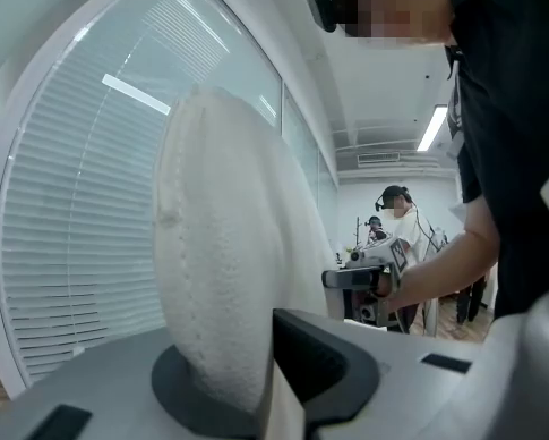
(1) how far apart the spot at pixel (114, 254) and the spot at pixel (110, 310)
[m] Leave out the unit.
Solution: 0.145
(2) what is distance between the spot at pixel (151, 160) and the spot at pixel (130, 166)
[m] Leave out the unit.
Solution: 0.063
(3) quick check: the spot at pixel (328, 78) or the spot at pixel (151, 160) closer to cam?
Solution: spot at pixel (151, 160)
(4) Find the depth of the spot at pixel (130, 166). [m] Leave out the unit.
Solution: 0.346
